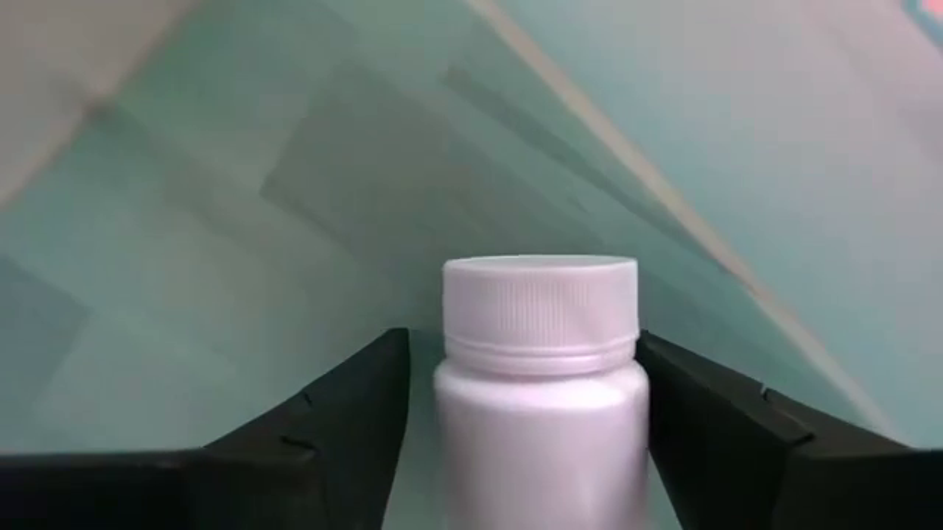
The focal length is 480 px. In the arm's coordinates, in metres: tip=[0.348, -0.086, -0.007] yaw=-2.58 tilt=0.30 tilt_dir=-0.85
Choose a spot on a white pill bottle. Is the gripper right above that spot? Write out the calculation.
White pill bottle: pixel (541, 398)
Spot straight below the gripper: (526, 346)
Error right in the picture ≈ 0.001 m
Error up in the picture ≈ -0.001 m
Picture right, in the arm's axes = (cos(yaw), sin(yaw)) = (cos(-2.58), sin(-2.58)) = (-0.846, -0.533)
Picture up, in the arm's axes = (-sin(yaw), cos(yaw)) = (0.533, -0.846)
Move = error right × picture right + error up × picture up = 0.001 × (-0.846, -0.533) + (-0.001) × (0.533, -0.846) = (-0.001, 0.000) m
Target = tip + move = (0.348, -0.086) + (-0.001, 0.000) = (0.347, -0.086) m
Length of the move = √((-0.001)² + 0.000²) = 0.001 m
Lined up (within 0.02 m)? 0.001 < 0.02, so yes
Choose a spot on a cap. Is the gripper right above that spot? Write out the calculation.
Cap: pixel (541, 309)
Spot straight below the gripper: (526, 346)
Error right in the picture ≈ 0.000 m
Error up in the picture ≈ 0.014 m
Picture right, in the arm's axes = (cos(yaw), sin(yaw)) = (cos(-2.58), sin(-2.58)) = (-0.846, -0.533)
Picture up, in the arm's axes = (-sin(yaw), cos(yaw)) = (0.533, -0.846)
Move = error right × picture right + error up × picture up = 0.000 × (-0.846, -0.533) + 0.014 × (0.533, -0.846) = (0.007, -0.012) m
Target = tip + move = (0.348, -0.086) + (0.007, -0.012) = (0.355, -0.098) m
Length of the move = √(0.007² + (-0.012)²) = 0.014 m
Lined up (within 0.02 m)? 0.014 < 0.02, so yes
